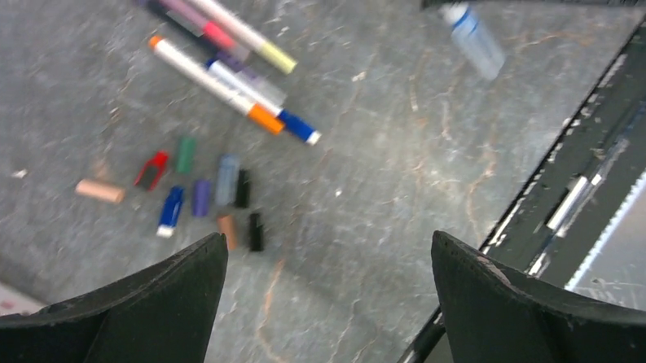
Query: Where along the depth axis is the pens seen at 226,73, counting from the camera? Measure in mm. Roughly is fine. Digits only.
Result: 290
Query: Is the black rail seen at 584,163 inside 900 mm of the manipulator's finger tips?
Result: yes
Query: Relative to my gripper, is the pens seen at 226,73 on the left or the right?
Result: left
